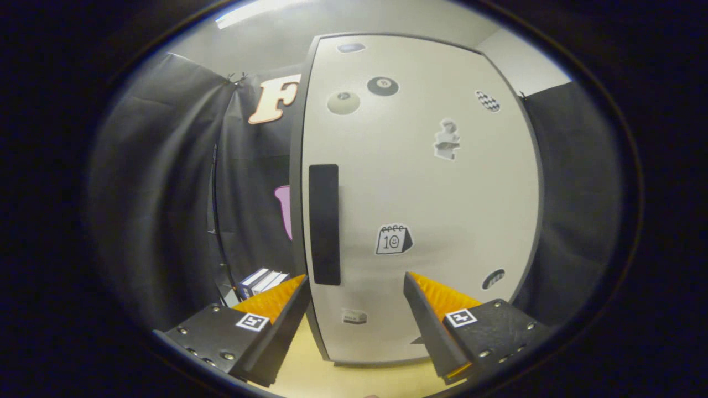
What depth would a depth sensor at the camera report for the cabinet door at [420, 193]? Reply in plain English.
Estimated at 0.187 m.
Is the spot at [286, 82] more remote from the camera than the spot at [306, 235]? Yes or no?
yes
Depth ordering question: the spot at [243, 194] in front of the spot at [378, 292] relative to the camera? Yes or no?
no
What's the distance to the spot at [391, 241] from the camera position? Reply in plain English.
I'd estimate 0.197 m.
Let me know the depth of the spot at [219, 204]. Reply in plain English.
Its depth is about 0.633 m.
